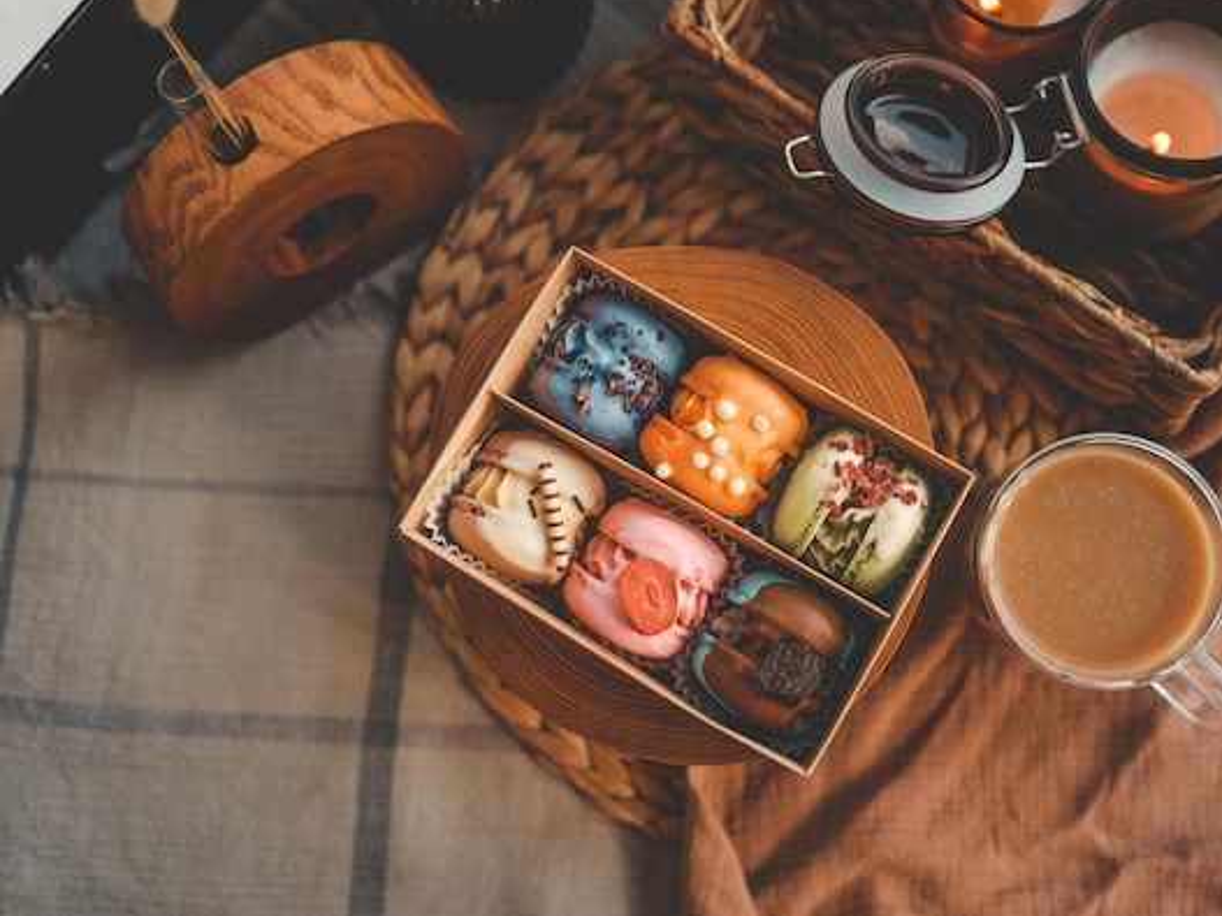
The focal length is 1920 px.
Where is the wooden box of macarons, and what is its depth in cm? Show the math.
Location: (689, 509)
Endpoints: (481, 388), (898, 634)
Span in the image = √((898 − 481)² + (634 − 388)²) = 484 px
Actual span ≈ 18.5 cm
Depth = focal length × actual span / span in the image = 1920 × 18.5 / 484 = 73.4 cm
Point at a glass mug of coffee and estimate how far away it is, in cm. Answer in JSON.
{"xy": [1114, 571], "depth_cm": 75.4}
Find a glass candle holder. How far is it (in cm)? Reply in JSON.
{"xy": [1174, 105], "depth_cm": 78.5}
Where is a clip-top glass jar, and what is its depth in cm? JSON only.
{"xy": [1121, 107], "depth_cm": 78.5}
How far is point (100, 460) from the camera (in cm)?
85.2
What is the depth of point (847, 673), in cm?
72.6
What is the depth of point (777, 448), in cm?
73.9
